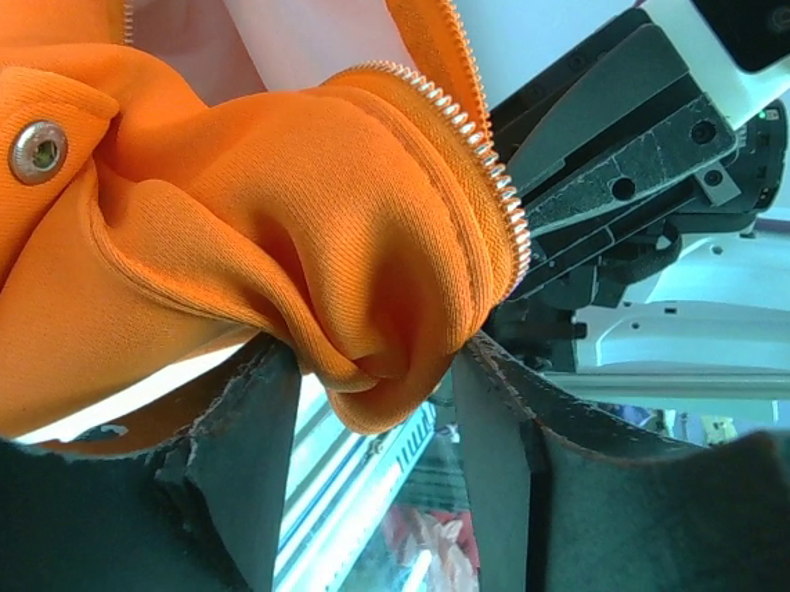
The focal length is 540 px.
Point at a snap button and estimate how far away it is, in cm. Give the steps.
Pixel: (38, 155)
Opposite edges: (15, 176), (61, 130)
Apparent span = sqrt((61 - 15)^2 + (176 - 130)^2) = 65 px
Actual span: about 1.2 cm
Distance from the camera = focal length * actual span / apparent span = 540 * 1.2 / 65 = 10.0 cm
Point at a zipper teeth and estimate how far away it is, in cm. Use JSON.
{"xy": [475, 139], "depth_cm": 10.3}
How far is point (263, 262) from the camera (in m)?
0.097
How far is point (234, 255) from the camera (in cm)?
9.5
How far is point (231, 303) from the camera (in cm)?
10.0
